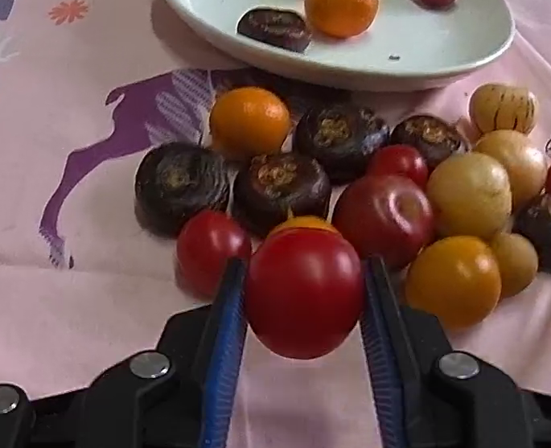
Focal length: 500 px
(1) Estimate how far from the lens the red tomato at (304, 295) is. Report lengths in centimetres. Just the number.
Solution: 10.8
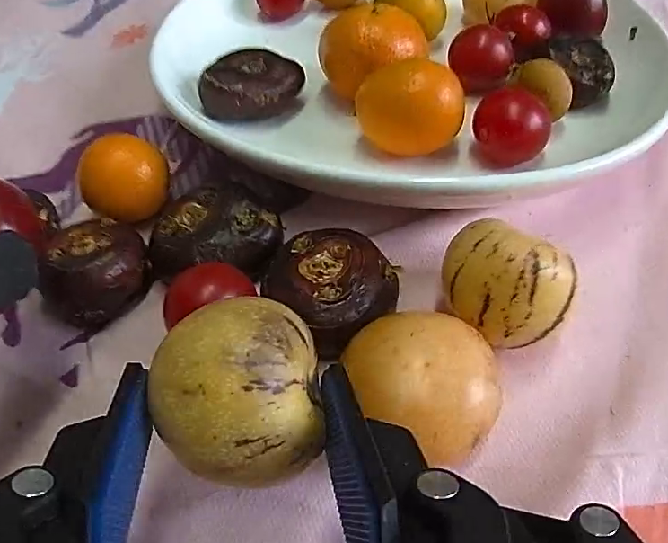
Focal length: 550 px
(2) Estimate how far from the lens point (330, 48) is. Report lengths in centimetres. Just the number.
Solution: 21.6
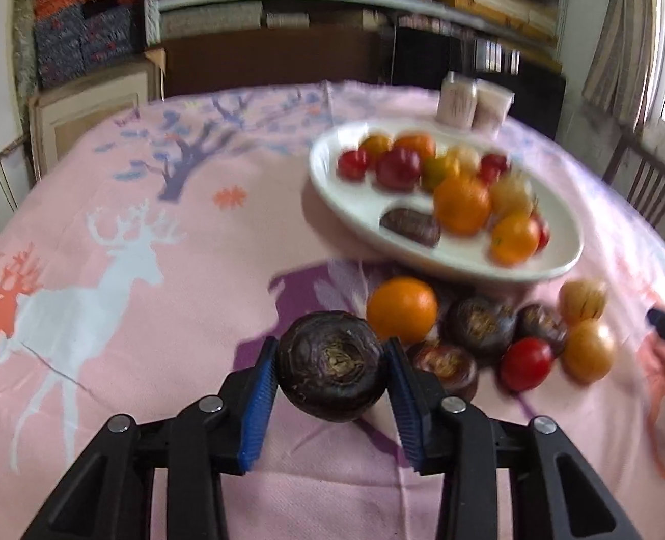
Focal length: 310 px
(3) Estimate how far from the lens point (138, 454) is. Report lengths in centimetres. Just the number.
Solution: 5.9
